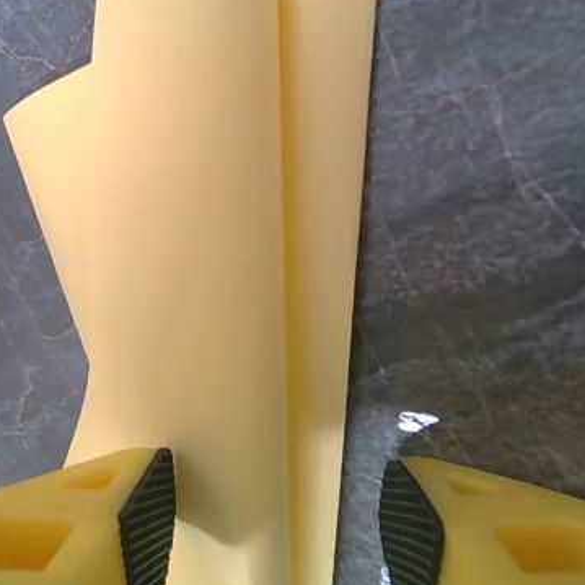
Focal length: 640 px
How far is it, along the gripper's heading, from the fingertips to the yellow-orange paper sheet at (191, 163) (centimeters)? Round it. 1 centimetre
The gripper must shift which way to line up with the yellow-orange paper sheet, left or right? Left
